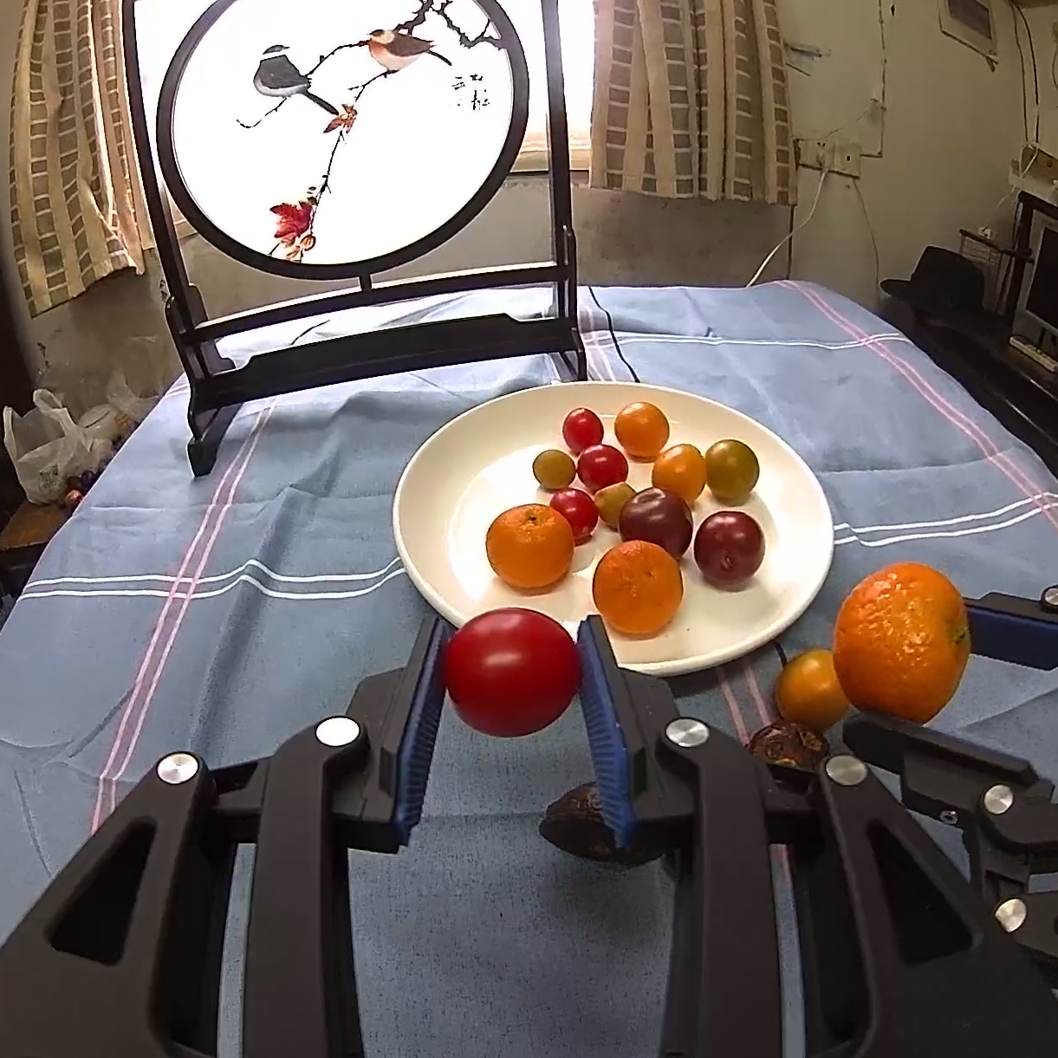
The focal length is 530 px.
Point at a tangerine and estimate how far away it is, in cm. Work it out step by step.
Position in the image: (639, 587)
Endpoints: (604, 554), (669, 619)
Size in the image = √((669 - 604)² + (619 - 554)²) = 92 px
Real size ≈ 4.4 cm
Distance from the camera = focal length × real size / size in the image = 530 × 4.4 / 92 = 25.3 cm
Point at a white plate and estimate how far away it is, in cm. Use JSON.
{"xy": [471, 469], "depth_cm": 35.4}
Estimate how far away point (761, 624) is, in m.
0.228
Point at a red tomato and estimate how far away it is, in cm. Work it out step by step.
Position in the image: (509, 668)
Endpoints: (451, 699), (574, 642)
Size in the image = √((574 - 451)² + (699 - 642)²) = 136 px
Real size ≈ 2.9 cm
Distance from the camera = focal length × real size / size in the image = 530 × 2.9 / 136 = 11.3 cm
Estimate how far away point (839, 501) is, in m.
0.323
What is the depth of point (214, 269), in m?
0.993
